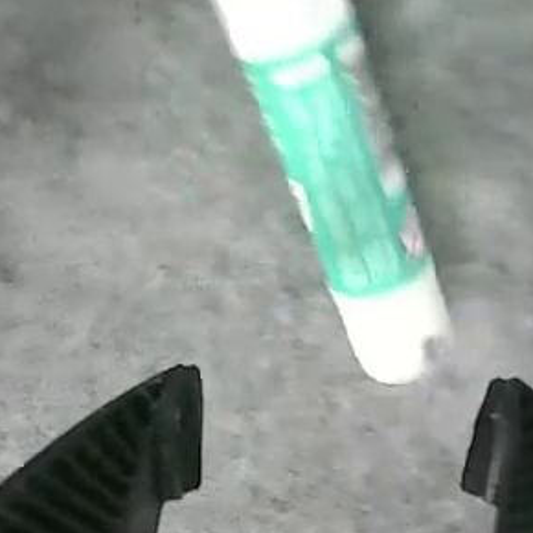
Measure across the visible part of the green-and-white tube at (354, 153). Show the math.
True size: about 2.0 cm
Endpoints: (285, 176), (394, 140)
Size in the image = sqrt((394 - 285)^2 + (176 - 140)^2) = 115 px
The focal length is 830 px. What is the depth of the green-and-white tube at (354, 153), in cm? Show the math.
Distance from the camera = focal length * true size / size in the image = 830 * 2.0 / 115 = 14.4 cm
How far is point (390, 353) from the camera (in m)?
0.168
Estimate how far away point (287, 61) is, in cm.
13.5
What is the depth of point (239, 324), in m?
0.177
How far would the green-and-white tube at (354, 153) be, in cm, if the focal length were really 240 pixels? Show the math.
Distance from the camera = focal length * true size / size in the image = 240 * 2.0 / 115 = 4.2 cm
